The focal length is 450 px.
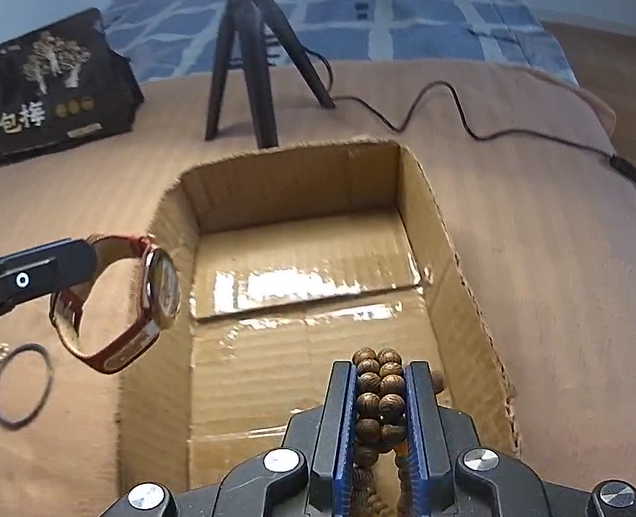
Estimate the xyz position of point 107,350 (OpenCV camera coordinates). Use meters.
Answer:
(-0.079, 0.033, 0.150)

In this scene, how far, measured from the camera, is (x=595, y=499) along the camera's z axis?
0.056m

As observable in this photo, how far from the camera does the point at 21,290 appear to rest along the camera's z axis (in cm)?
13.8

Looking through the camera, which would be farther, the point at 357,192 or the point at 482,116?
the point at 482,116

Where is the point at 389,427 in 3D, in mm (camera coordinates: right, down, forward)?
(18, 44, 109)

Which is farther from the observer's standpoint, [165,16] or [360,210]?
[165,16]

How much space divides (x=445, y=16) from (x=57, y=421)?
0.720m

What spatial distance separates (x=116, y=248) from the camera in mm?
182

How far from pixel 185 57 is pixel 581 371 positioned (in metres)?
0.640

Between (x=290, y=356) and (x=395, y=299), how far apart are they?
0.248ft

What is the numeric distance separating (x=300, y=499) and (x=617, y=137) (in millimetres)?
1119

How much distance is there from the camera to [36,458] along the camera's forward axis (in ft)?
0.790

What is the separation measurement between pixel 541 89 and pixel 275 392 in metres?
0.425

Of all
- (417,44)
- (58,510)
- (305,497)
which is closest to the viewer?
(305,497)

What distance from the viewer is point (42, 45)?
38.5 cm

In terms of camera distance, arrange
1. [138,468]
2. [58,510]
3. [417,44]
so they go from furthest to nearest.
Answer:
[417,44]
[58,510]
[138,468]

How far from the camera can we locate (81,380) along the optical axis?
27.7 cm

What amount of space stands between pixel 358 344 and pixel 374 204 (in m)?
0.113

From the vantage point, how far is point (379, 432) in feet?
0.356

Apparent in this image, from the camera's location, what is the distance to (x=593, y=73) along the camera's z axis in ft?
3.446

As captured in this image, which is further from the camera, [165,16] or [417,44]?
[165,16]

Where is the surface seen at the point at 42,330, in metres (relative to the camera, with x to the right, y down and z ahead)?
(-0.226, 0.057, 0.308)

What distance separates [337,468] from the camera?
7.6 centimetres
